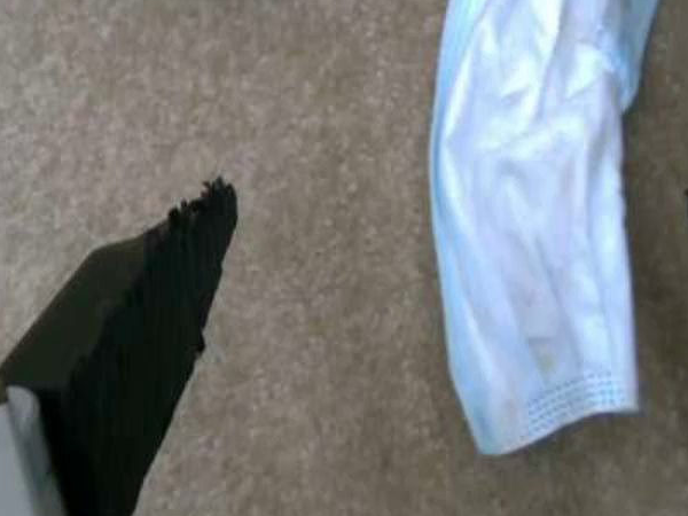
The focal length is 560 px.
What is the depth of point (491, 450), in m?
0.16
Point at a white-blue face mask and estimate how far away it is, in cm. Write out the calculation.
Position in the image: (539, 173)
Edges: (429, 171), (622, 182)
Size in pixels = √((622 − 429)² + (182 − 171)²) = 193 px
Actual size ≈ 6.3 cm
Depth = focal length × actual size / size in pixels = 560 × 6.3 / 193 = 18.3 cm
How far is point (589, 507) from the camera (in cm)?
17.0
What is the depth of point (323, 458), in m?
0.18
